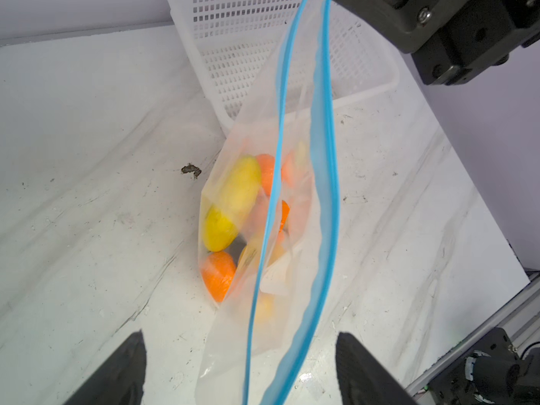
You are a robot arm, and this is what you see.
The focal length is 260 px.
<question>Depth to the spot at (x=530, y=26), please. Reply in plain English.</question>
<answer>The spot at (x=530, y=26) sits about 14.6 centimeters away.</answer>
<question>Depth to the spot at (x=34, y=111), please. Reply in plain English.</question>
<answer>The spot at (x=34, y=111) sits about 35.5 centimeters away.</answer>
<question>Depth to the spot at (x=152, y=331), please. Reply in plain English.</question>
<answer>The spot at (x=152, y=331) sits about 33.6 centimeters away.</answer>
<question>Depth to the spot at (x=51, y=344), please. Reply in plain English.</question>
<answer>The spot at (x=51, y=344) sits about 29.5 centimeters away.</answer>
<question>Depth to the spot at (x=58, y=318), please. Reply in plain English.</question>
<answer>The spot at (x=58, y=318) sits about 30.3 centimeters away.</answer>
